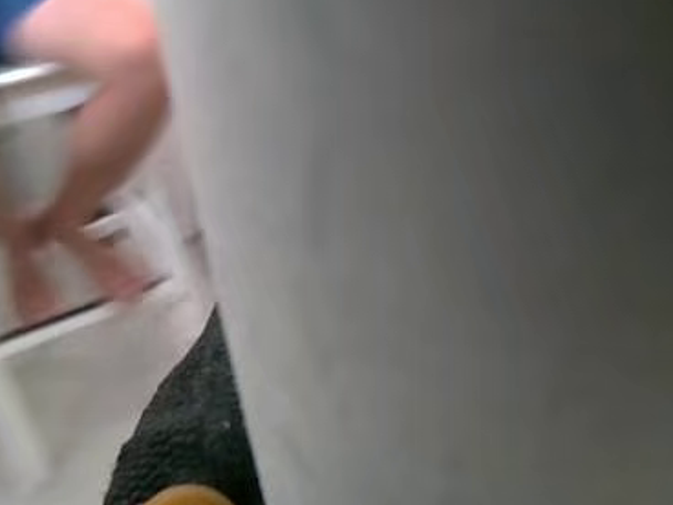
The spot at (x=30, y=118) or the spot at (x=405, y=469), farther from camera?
the spot at (x=30, y=118)
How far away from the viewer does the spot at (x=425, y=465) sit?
63 mm
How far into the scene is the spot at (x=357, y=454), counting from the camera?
65 mm
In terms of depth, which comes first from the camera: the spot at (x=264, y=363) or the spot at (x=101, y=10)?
the spot at (x=264, y=363)
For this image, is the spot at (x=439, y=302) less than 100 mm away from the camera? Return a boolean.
true
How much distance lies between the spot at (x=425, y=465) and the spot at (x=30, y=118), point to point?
978 mm
